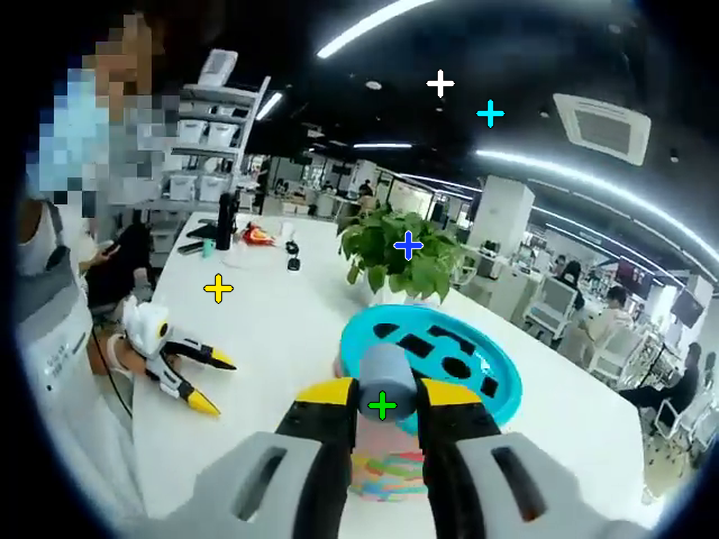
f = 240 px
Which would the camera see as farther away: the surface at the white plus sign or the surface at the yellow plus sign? the surface at the white plus sign
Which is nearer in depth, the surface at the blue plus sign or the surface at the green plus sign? the surface at the green plus sign
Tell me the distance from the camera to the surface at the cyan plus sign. approximately 235.4 centimeters
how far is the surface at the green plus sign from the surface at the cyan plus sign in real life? approximately 349.1 centimeters
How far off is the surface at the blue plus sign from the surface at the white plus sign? approximately 279.1 centimeters
